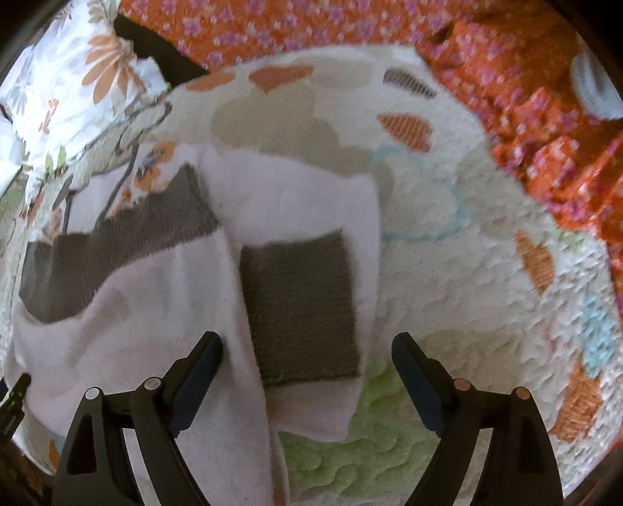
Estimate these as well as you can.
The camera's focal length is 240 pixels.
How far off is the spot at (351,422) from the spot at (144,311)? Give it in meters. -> 0.136 meters
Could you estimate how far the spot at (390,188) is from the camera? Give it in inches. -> 6.6 inches
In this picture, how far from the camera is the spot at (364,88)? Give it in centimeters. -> 21.3 centimeters
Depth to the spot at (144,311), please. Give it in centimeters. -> 11.8 centimeters
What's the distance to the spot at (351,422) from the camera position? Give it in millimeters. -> 111 millimeters
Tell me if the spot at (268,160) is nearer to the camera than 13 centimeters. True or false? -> false
